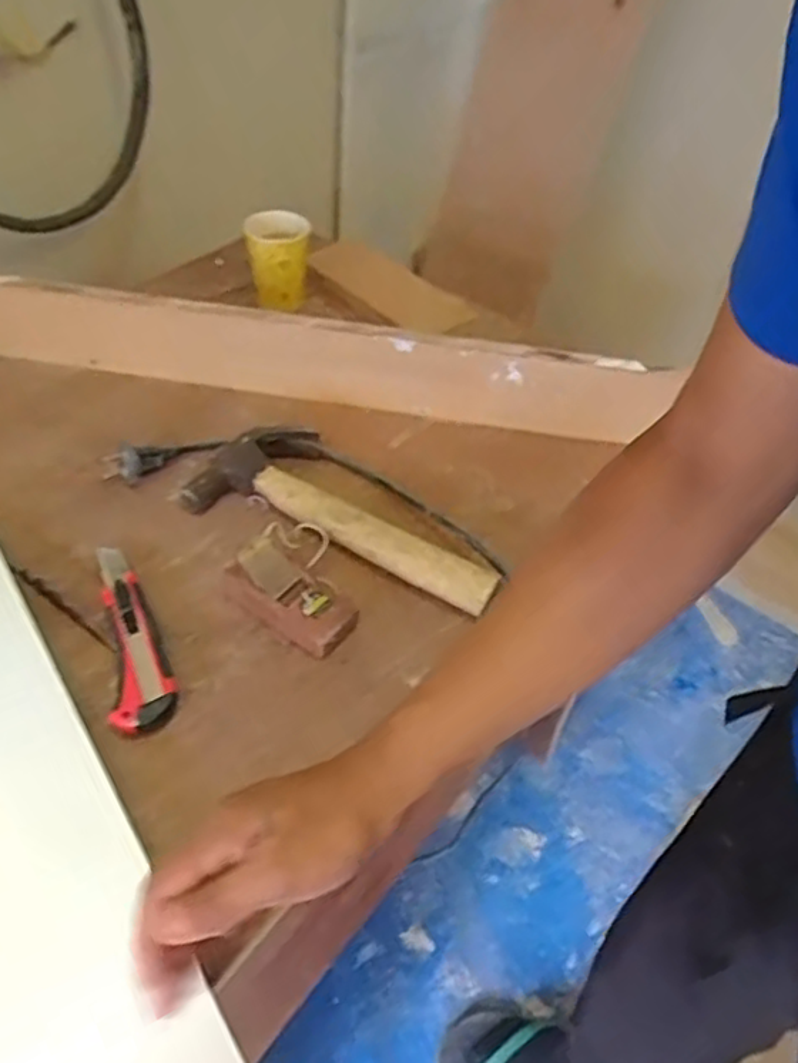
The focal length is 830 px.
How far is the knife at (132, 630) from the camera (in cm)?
62.1
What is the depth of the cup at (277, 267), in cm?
92.4
